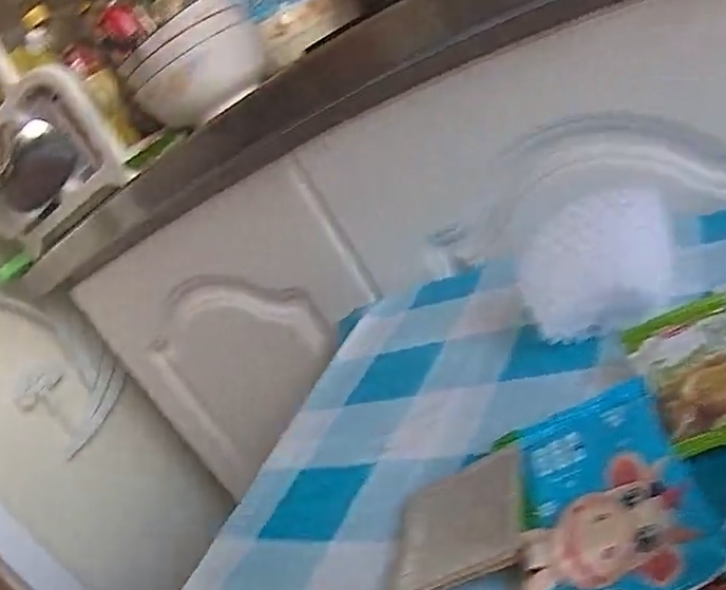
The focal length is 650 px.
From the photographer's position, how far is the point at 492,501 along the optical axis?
0.808ft

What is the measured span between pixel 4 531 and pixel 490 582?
26.31 inches

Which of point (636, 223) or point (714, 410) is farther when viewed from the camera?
point (636, 223)

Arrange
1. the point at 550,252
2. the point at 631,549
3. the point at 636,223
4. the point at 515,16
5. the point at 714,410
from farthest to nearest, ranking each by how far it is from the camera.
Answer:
1. the point at 515,16
2. the point at 550,252
3. the point at 636,223
4. the point at 714,410
5. the point at 631,549

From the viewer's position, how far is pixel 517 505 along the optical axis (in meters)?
0.235

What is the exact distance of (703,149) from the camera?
380mm

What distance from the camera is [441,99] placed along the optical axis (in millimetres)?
444

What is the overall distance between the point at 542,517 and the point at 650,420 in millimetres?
59

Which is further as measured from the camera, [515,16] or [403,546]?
[515,16]

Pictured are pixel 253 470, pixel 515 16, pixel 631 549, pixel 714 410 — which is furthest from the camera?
pixel 253 470

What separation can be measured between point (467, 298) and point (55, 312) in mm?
613

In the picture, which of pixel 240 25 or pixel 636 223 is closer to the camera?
pixel 636 223

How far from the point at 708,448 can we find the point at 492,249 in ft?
0.959

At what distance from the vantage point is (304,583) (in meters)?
0.283

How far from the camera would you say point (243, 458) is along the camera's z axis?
31.69 inches

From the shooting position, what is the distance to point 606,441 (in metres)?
0.241

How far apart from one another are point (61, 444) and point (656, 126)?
0.780 metres

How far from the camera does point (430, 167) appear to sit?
0.479 meters

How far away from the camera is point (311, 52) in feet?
1.460

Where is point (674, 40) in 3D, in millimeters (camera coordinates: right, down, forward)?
(190, -167, 351)

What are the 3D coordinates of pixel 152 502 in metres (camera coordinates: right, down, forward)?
(-0.305, 0.291, 0.866)

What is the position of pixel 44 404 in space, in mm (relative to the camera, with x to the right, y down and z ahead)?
(-426, 132, 788)

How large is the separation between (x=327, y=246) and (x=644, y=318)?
30.6 cm
